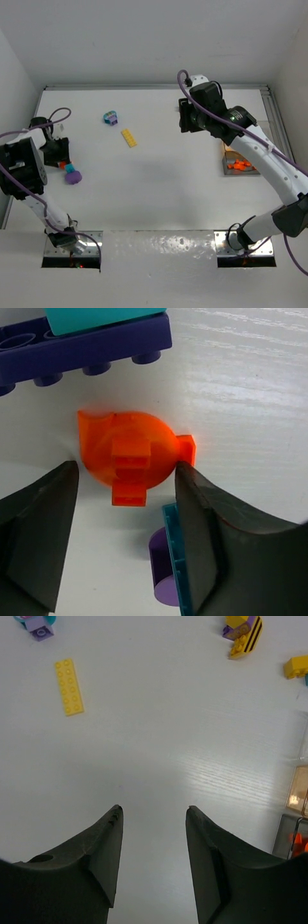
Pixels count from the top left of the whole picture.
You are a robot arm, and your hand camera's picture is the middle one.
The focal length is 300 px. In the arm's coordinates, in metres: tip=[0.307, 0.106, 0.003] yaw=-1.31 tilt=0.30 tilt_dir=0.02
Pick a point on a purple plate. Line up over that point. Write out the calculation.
Purple plate: at (58, 360)
Where the gripper would land: (125, 467)
Error right in the picture ≈ -0.018 m
Error up in the picture ≈ 0.066 m
Picture right, in the arm's axes = (cos(yaw), sin(yaw)) = (cos(-1.31), sin(-1.31)) = (0.258, -0.966)
Picture up, in the arm's axes = (-sin(yaw), cos(yaw)) = (0.966, 0.258)
Move = error right * picture right + error up * picture up = -0.018 * (0.258, -0.966) + 0.066 * (0.966, 0.258) = (0.059, 0.034) m
New position = tip + move = (0.307, 0.106) + (0.059, 0.034) = (0.366, 0.140) m
Distance to move = sqrt(0.059^2 + 0.034^2) = 0.068 m
Already lined up (within 0.02 m)? 0.068 >= 0.02, so no
